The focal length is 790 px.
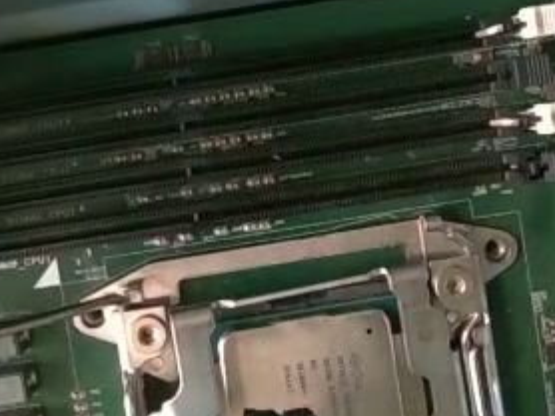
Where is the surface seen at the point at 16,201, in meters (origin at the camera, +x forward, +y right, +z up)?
(0.179, -0.060, 0.002)

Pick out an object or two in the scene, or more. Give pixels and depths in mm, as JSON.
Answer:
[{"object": "cpu cover", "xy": [174, 407], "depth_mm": 177}]

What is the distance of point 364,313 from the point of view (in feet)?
0.590

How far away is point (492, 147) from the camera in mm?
182

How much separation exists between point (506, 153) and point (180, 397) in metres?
0.090

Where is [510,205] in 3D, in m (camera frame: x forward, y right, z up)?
(0.188, 0.054, 0.001)

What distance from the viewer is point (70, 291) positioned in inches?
7.22

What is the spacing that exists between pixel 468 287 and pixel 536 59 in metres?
0.052

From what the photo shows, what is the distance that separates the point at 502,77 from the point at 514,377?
0.070 metres

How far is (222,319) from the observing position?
18.0cm

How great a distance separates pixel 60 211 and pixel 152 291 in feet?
0.092

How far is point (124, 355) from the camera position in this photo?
18.0cm

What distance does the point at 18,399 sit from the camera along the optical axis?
0.585 feet

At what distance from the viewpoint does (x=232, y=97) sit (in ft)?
0.588

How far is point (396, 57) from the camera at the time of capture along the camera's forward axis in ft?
0.589
